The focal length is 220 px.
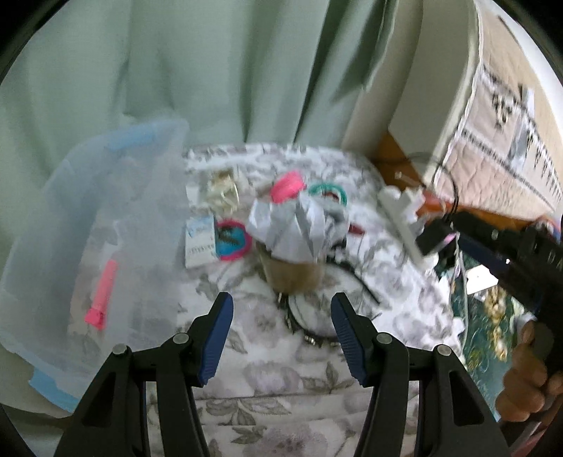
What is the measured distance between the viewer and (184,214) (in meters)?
0.318

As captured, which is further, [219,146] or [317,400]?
[219,146]

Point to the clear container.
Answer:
[88,218]

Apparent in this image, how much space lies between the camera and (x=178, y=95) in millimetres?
305

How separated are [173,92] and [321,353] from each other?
1.617 feet

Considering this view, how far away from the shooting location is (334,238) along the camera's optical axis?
0.686 ft

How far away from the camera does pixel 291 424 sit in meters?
0.164

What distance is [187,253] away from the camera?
27.0cm

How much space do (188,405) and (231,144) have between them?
1.604ft

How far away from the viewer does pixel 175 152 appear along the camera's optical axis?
0.184 metres

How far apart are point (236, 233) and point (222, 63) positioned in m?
0.321

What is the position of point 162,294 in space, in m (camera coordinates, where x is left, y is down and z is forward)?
(0.162, 0.073, 0.257)

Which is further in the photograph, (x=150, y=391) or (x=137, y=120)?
(x=137, y=120)

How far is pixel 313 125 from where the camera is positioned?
429 mm

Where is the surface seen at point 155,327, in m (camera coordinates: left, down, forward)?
(0.163, 0.112, 0.229)

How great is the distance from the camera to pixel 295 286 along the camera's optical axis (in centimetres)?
25.7

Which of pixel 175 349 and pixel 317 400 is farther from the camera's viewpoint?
pixel 317 400

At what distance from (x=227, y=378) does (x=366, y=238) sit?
0.301m
